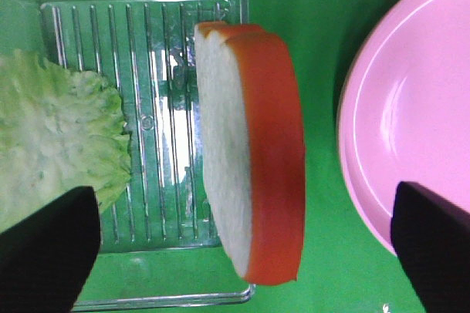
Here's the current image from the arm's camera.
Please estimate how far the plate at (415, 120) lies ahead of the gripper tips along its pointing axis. 13.6 centimeters
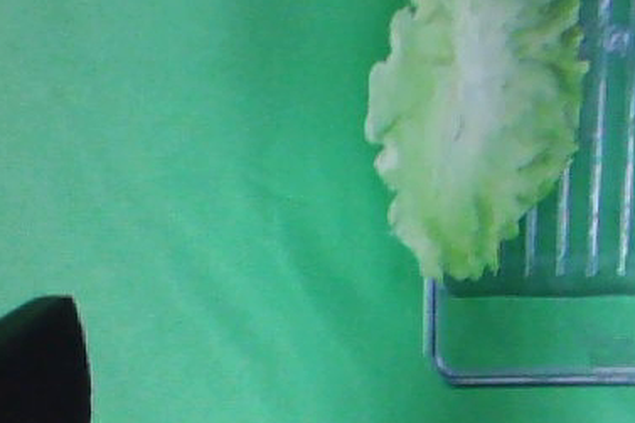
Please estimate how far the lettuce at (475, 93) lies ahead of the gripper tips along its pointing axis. 13.8 centimeters
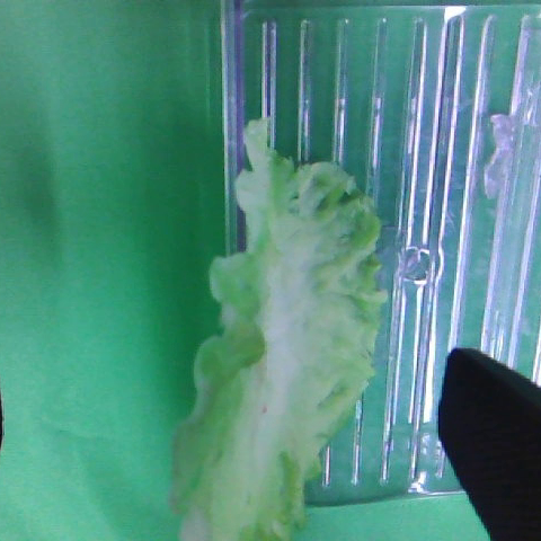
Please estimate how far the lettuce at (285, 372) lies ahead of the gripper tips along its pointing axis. 4.2 centimeters
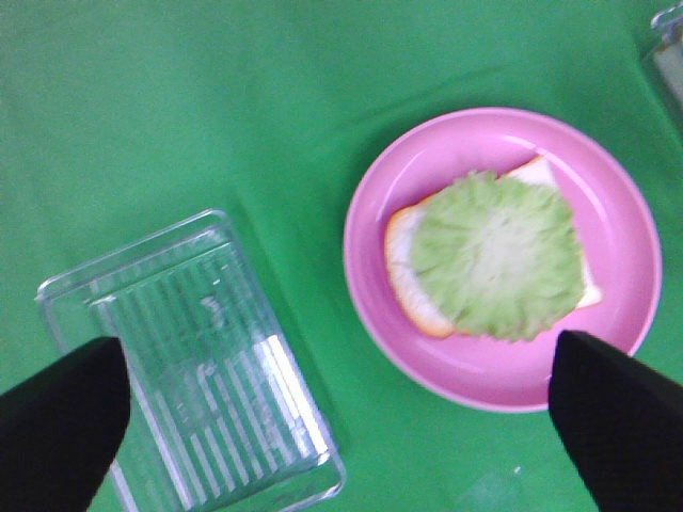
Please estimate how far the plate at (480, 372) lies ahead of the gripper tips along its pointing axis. 20.6 centimeters
